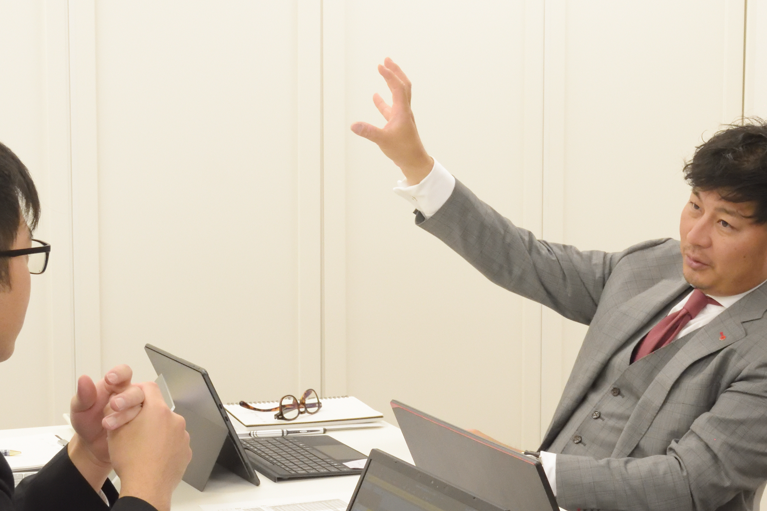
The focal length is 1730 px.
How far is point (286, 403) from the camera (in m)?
3.185
